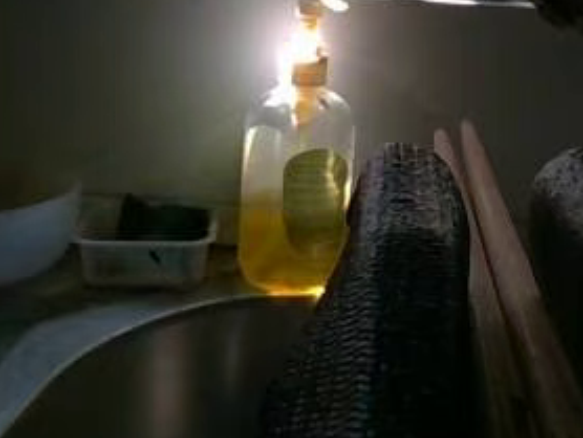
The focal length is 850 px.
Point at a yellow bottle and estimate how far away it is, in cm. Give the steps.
Pixel: (298, 130)
Opposite edges: (244, 140), (353, 148)
Apparent size = √((353 − 244)² + (148 − 140)²) = 109 px
True size ≈ 7.1 cm
Distance = focal length × true size / apparent size = 850 × 7.1 / 109 = 55.4 cm
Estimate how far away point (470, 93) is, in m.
0.607
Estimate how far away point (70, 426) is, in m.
0.419
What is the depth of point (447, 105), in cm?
60.7
